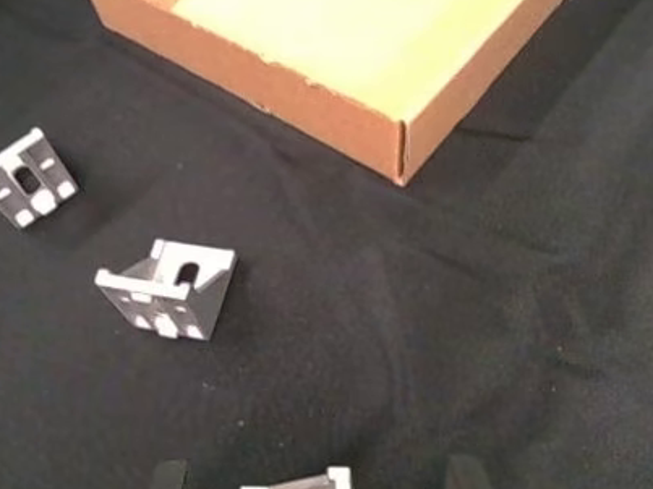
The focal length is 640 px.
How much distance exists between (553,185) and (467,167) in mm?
36

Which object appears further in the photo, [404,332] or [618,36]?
[618,36]

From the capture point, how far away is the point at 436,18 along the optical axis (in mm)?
333

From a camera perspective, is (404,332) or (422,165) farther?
(422,165)

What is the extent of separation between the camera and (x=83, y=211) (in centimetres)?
28.8

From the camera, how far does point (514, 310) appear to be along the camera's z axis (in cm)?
25.3

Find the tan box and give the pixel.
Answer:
[240, 38]

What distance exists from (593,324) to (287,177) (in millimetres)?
139

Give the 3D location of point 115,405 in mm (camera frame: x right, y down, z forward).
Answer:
(-82, 63, 241)

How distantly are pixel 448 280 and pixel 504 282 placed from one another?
0.02 m

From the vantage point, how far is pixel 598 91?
0.30 metres

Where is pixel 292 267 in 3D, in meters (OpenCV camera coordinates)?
(-0.014, 0.010, 0.267)

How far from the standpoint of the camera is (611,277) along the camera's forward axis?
258mm

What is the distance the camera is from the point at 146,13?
31.0 cm

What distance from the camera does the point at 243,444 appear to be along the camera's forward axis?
0.23 metres

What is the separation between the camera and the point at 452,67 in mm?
259

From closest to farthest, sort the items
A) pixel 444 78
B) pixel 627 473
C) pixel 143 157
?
pixel 627 473 → pixel 444 78 → pixel 143 157

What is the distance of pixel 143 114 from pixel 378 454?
19.9 centimetres
